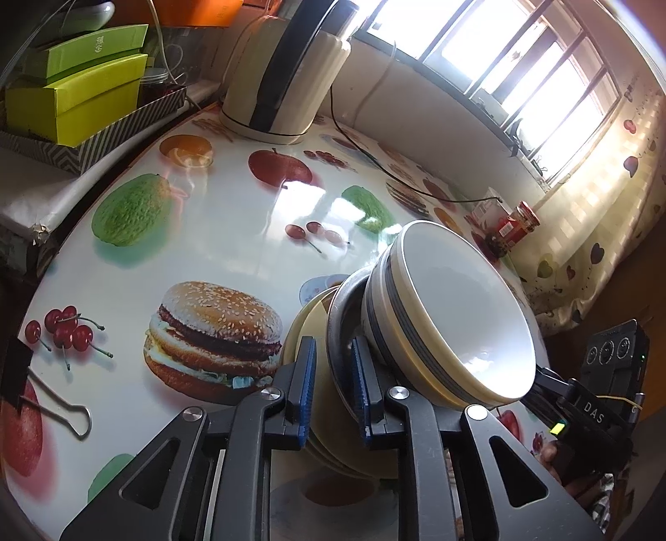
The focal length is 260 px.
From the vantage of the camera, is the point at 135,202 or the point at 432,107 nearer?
the point at 135,202

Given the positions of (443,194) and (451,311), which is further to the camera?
(443,194)

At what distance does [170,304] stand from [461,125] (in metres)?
0.659

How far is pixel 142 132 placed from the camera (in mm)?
228

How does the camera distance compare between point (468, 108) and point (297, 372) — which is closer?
point (297, 372)

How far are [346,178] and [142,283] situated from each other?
0.291 metres

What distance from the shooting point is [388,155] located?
0.500 metres

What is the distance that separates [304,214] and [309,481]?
0.237 meters

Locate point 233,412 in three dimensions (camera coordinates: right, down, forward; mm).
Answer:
(-33, 44, 73)

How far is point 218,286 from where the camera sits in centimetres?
17.4

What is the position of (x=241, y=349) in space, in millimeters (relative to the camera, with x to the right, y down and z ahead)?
(-60, 47, 158)

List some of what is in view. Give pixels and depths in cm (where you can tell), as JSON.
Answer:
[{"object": "dark-rimmed plate", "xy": [334, 329], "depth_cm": 12.4}, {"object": "binder clip", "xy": [54, 404]}, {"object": "cream electric kettle", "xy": [287, 75], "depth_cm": 19.4}, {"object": "fruit-print table", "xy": [250, 233], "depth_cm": 21.3}, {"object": "red-labelled jar", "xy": [516, 225], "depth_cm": 42.5}]

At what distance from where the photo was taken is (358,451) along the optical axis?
122 mm

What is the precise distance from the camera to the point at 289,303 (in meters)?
0.195

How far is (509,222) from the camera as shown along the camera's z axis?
0.439 m

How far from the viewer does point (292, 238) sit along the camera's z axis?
233 mm

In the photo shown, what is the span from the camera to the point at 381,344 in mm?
104

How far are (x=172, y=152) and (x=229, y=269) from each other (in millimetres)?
168
